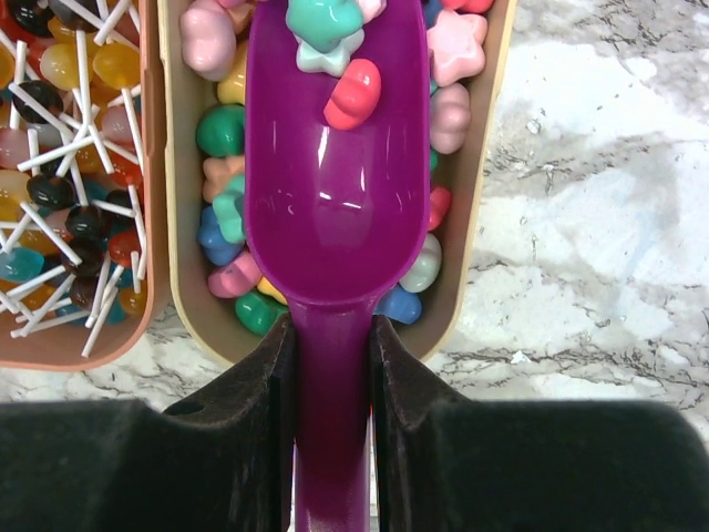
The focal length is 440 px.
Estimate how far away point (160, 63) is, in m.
0.130
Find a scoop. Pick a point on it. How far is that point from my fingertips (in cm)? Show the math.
Where the fingertips would meet: pixel (340, 326), depth ≈ 14.9 cm
Scoop: pixel (336, 204), depth ≈ 15.2 cm
Ahead = object depth - fingertip depth = 15.2 - 14.9 = 0.3 cm
Right of the fingertips ≈ -0.2 cm
Down from the fingertips ≈ -4.2 cm
Straight-line distance = sqrt(ahead^2 + right^2 + down^2) = sqrt(0.3^2 + (-0.2)^2 + (-4.2)^2) = 4.2 cm
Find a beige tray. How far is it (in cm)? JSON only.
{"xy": [211, 320], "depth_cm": 16.9}
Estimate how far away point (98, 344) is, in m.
0.169
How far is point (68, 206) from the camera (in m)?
0.155
